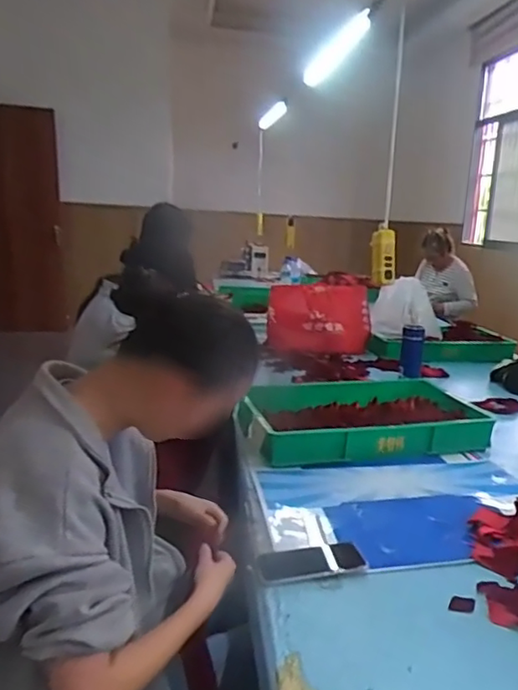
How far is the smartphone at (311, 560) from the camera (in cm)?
92.6
